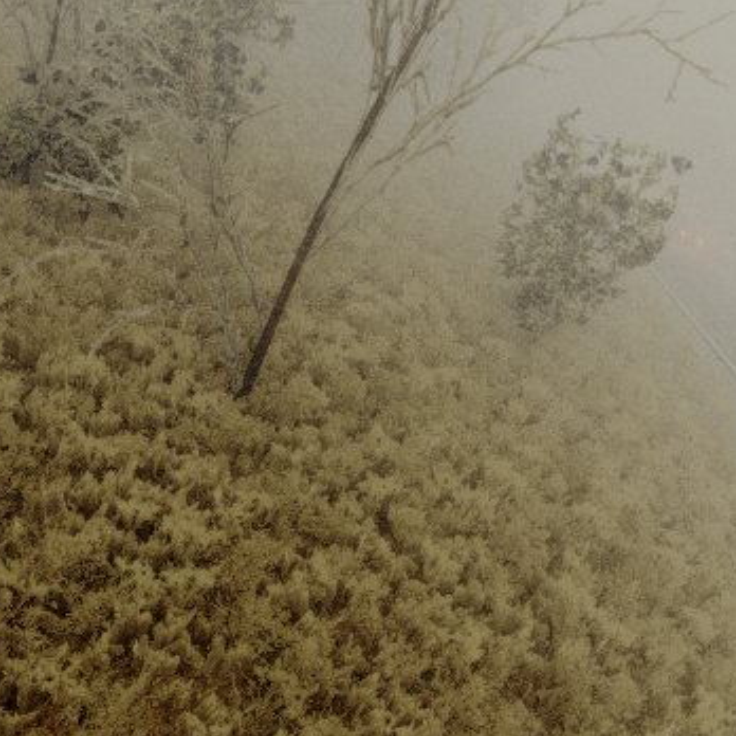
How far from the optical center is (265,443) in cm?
824

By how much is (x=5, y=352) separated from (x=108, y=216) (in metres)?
3.59

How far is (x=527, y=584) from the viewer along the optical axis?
8.51 metres

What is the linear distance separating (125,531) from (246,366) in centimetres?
301

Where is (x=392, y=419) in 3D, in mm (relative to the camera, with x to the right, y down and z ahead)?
(396, 745, 9692)

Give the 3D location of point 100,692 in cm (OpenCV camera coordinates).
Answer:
(-203, 252, 552)

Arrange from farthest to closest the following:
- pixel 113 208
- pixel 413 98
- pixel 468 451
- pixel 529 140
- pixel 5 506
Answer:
pixel 529 140, pixel 113 208, pixel 468 451, pixel 413 98, pixel 5 506

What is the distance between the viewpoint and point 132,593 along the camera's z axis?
19.4 ft

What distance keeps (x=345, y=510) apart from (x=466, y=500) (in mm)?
1610

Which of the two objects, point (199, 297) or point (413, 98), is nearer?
point (413, 98)

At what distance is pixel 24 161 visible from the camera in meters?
11.1

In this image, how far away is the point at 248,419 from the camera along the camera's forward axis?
8.30m

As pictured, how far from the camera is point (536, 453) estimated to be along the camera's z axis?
34.1 feet

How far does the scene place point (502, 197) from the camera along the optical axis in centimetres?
2500

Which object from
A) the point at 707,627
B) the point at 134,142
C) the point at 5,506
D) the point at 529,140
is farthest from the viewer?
the point at 529,140

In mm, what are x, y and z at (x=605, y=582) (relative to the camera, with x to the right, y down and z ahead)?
(3354, 3006, 9147)

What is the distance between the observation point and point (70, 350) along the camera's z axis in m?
8.44

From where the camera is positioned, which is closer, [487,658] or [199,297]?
[487,658]

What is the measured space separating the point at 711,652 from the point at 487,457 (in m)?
3.96

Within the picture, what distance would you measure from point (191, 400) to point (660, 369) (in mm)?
12847

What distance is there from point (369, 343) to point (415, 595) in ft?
16.7

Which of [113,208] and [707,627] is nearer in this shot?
[707,627]

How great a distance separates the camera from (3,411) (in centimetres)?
684
